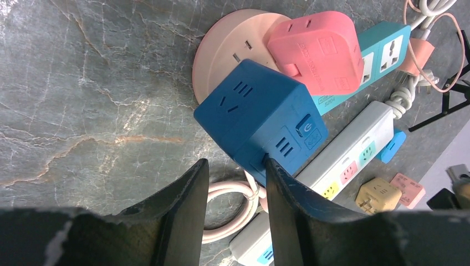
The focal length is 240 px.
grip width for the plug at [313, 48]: 6 centimeters
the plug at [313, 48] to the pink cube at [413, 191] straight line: 56 centimeters
